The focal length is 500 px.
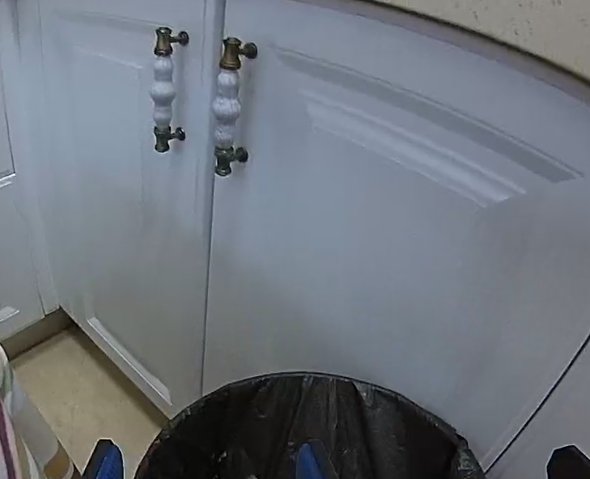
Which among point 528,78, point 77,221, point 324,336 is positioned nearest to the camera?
point 528,78

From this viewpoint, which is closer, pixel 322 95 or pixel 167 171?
pixel 322 95

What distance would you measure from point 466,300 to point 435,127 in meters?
0.120

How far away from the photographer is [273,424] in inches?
15.86

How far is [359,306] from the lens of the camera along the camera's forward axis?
1.324 ft

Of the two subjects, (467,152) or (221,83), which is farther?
(221,83)

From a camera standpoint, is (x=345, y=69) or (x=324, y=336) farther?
(x=324, y=336)

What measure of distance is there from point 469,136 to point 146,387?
62.8cm

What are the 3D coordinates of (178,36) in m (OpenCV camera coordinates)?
(-0.092, -0.178, 0.399)

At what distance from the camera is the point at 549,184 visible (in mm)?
272

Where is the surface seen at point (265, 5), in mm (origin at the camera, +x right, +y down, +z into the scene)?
(-15, -179, 350)

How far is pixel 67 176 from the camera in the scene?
2.125ft

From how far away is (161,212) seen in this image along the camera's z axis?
53.3 centimetres

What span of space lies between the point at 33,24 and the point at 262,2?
0.391 meters

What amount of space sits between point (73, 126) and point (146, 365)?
375mm

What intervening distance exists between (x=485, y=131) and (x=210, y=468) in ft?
1.116

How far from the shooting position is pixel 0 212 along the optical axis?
0.699 metres

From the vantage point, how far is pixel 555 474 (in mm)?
143

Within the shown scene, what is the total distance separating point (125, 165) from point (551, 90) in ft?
1.461

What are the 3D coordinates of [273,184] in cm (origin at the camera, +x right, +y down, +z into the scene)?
(-1.7, -4.6, 41.6)

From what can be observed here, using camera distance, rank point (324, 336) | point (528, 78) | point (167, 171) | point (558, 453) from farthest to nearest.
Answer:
point (167, 171)
point (324, 336)
point (528, 78)
point (558, 453)

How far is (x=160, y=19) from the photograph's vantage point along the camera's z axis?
41.4 cm

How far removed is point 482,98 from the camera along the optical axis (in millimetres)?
279
